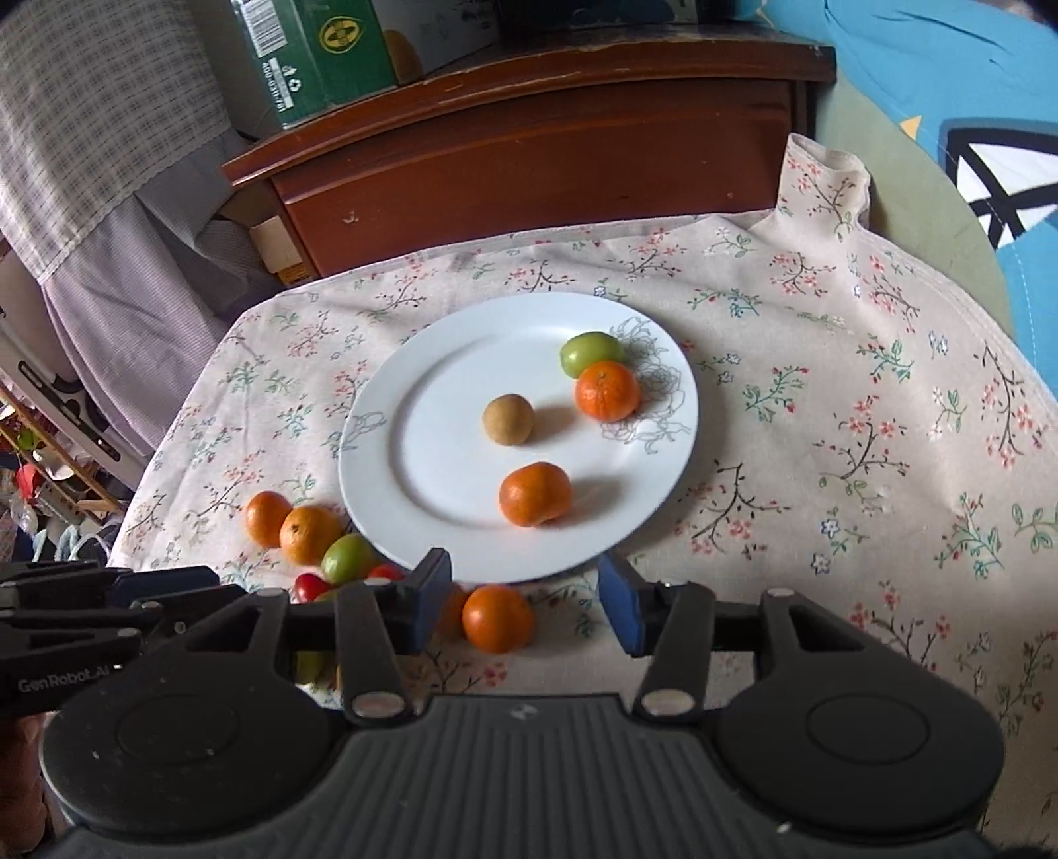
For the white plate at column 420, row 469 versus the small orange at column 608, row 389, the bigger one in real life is the white plate.
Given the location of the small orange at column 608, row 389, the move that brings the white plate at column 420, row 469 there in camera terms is 3.9 in right, 1.6 in up and 1.1 in back.
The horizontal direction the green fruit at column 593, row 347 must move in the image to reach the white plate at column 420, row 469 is left.
